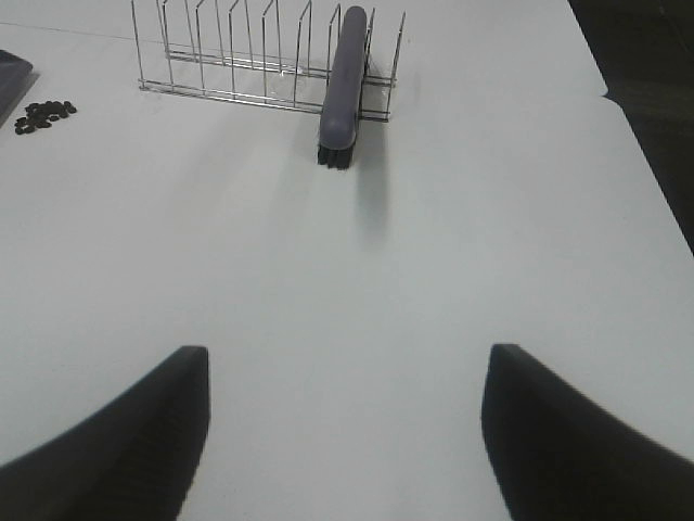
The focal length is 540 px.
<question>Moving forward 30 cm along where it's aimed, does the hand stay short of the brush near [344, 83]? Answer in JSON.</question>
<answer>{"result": true}</answer>
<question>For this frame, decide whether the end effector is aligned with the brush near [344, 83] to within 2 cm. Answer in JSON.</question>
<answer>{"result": false}</answer>
